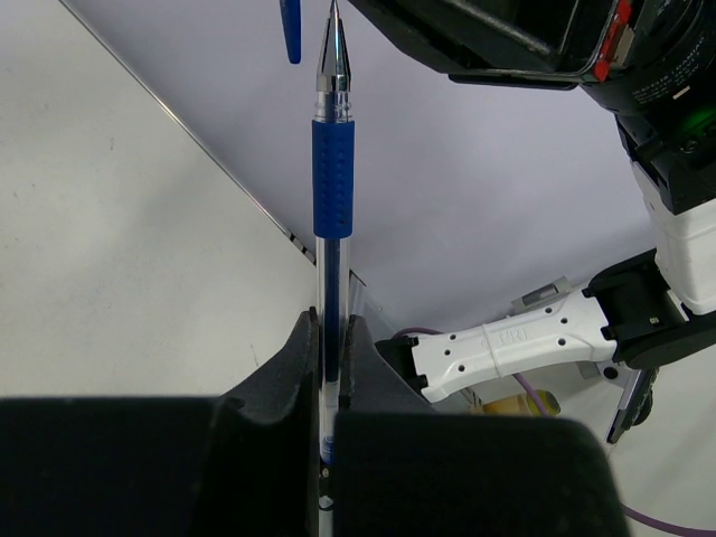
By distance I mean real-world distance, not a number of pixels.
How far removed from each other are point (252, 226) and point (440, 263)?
33.2 centimetres

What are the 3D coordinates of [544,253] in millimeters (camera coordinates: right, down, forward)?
(316, -30, 734)

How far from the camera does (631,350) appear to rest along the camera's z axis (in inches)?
15.89

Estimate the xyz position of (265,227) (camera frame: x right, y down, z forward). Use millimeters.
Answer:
(-133, -64, 642)

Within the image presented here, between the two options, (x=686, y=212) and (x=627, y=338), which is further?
(x=627, y=338)

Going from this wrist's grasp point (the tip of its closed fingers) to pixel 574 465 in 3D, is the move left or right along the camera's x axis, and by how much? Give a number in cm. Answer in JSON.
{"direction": "right", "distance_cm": 2.2}

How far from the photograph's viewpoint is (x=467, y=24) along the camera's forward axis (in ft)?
0.36

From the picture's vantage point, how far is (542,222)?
2.290 feet

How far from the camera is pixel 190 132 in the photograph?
0.60m

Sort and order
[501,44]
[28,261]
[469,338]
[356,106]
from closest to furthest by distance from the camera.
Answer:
[501,44] → [28,261] → [469,338] → [356,106]

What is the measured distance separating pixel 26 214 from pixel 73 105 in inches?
6.10

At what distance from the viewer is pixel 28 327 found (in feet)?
1.06

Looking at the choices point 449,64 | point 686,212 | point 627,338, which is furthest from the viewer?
point 627,338

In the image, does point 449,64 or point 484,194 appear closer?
point 449,64

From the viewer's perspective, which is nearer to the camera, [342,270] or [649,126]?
[342,270]

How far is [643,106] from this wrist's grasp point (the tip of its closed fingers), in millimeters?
180

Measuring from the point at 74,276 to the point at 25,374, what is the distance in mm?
92

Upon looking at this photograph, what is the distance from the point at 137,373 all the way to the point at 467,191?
0.52 metres

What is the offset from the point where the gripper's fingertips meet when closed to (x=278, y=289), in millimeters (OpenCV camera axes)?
(-101, 6, 449)

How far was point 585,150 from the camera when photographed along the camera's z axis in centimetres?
62.2

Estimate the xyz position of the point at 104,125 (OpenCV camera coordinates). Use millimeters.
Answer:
(-275, -159, 473)

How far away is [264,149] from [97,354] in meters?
0.40

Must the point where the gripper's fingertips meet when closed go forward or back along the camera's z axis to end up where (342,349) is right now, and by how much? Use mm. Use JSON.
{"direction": "back", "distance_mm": 40}

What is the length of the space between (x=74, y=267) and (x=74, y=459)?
0.41 meters

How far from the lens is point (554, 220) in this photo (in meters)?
0.69

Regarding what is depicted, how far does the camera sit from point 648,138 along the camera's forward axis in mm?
231

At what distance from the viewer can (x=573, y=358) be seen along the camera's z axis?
0.43 meters
